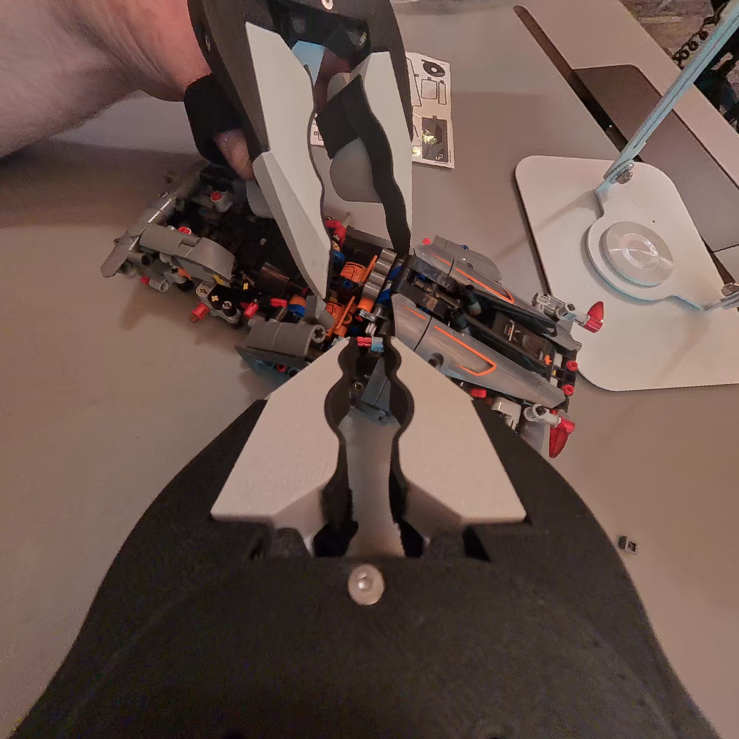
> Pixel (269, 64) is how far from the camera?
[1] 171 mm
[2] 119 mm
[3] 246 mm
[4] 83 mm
2
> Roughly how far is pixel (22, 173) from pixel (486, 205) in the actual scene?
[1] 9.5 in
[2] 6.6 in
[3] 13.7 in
3
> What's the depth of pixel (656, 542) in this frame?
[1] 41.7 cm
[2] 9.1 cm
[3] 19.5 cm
3
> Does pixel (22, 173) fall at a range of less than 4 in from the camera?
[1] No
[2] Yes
1
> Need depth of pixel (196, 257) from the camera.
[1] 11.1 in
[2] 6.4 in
2
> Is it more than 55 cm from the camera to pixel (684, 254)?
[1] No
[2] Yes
1
